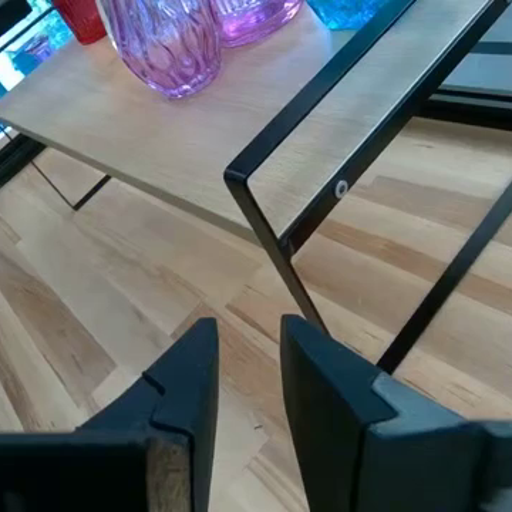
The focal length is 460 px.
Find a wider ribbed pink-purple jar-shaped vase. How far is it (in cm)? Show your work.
Pixel: (162, 30)
Edge pixels: (117, 49), (219, 49)
Apparent size = 219 − 117 = 102 px
Physical size ≈ 5.8 cm
Depth = focal length × physical size / apparent size = 460 × 5.8 / 102 = 26.2 cm
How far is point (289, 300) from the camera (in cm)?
33.3
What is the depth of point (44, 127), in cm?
35.6
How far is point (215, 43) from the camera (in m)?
0.262
